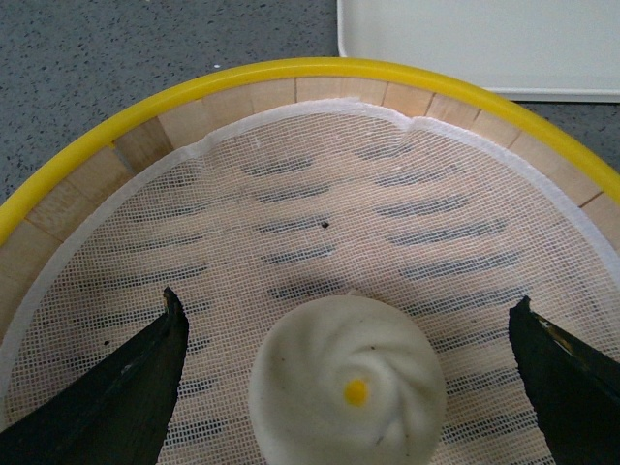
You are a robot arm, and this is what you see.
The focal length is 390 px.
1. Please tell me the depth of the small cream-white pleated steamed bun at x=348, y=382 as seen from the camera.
approximately 9.6 cm
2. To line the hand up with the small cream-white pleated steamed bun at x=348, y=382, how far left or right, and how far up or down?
right: 0.1 cm and down: 0.9 cm
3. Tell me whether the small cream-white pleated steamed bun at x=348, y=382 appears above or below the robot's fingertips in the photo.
below
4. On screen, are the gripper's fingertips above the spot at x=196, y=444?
yes
